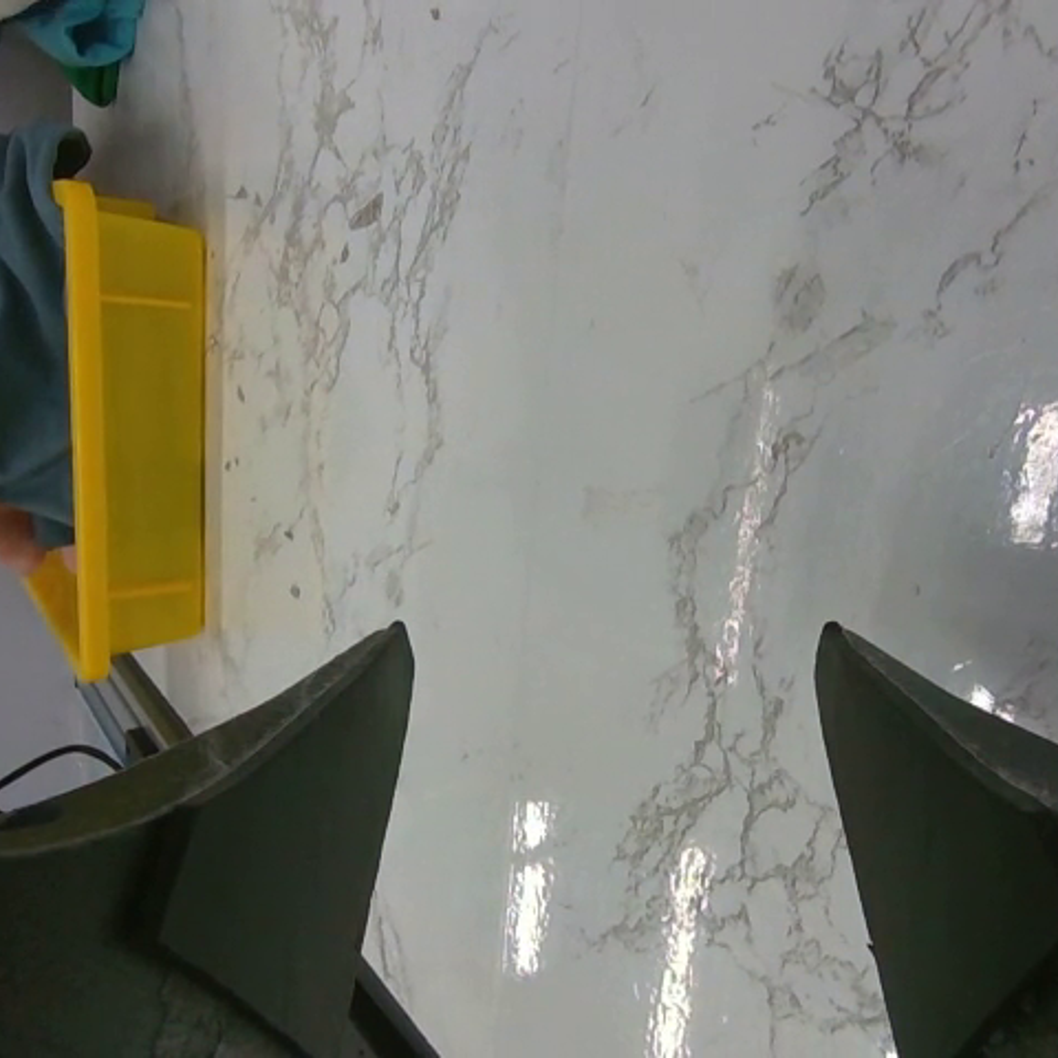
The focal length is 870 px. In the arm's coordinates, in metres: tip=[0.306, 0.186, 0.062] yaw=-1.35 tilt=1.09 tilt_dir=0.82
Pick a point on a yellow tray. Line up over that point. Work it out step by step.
Yellow tray: at (131, 596)
Going straight down, the gripper lands at: (790, 619)
Error right in the picture ≈ -0.385 m
Error up in the picture ≈ -0.024 m (measured parallel to the ground, though from here the point appears above the landing spot)
Picture right, in the arm's axes = (cos(yaw), sin(yaw)) = (cos(-1.35), sin(-1.35)) = (0.219, -0.976)
Picture up, in the arm's axes = (-sin(yaw), cos(yaw)) = (0.976, 0.219)
Move = error right × picture right + error up × picture up = -0.385 × (0.219, -0.976) + (-0.024) × (0.976, 0.219) = (-0.108, 0.371) m
Goal = tip + move = (0.306, 0.186) + (-0.108, 0.371) = (0.198, 0.557) m
Distance to move = √((-0.108)² + 0.371²) = 0.386 m
Already lined up (within 0.02 m)? 0.386 ≥ 0.02, so no
